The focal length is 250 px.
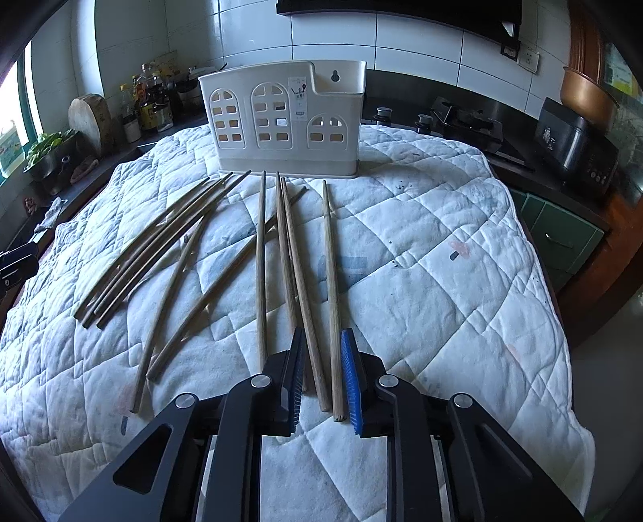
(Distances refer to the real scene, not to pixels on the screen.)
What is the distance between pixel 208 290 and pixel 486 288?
0.225m

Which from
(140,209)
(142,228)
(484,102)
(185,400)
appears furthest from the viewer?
(484,102)

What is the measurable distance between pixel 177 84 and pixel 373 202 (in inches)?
35.58

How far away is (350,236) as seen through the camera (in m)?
0.215

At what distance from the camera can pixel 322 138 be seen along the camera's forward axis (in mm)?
246

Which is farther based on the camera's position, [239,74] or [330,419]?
[239,74]

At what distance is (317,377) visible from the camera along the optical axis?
0.136m

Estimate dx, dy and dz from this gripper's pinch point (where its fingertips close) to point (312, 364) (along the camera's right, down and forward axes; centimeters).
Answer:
(-0.6, 1.8, 1.2)

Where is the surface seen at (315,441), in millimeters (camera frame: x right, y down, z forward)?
(-3, 93, 114)

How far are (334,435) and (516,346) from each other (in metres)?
0.148

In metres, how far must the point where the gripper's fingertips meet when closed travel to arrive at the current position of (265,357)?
0.042

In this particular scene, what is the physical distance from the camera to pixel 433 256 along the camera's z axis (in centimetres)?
19.9

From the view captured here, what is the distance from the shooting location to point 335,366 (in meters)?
0.139

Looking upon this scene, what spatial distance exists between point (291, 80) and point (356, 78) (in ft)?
0.267

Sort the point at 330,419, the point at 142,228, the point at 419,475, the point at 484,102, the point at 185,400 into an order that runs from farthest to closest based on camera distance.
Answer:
1. the point at 484,102
2. the point at 142,228
3. the point at 330,419
4. the point at 185,400
5. the point at 419,475

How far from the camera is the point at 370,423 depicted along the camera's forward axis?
0.064 metres

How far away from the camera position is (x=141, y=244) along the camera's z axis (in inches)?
8.49

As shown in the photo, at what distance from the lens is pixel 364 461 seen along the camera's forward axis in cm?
10.5

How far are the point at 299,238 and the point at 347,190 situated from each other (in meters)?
0.091

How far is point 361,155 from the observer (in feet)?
1.064

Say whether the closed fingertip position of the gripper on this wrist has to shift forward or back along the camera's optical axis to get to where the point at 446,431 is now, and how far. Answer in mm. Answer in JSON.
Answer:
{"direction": "back", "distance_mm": 70}

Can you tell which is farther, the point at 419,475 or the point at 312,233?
the point at 312,233

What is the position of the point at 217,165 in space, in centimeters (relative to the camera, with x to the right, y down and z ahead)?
(-15.2, -15.9, 31.9)

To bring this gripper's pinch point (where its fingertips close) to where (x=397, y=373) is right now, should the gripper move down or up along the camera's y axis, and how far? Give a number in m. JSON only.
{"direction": "down", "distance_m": 0.025}

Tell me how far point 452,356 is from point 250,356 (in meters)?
0.133

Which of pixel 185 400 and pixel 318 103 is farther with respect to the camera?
pixel 318 103

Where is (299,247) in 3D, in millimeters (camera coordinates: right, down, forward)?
(-17, -22, 208)
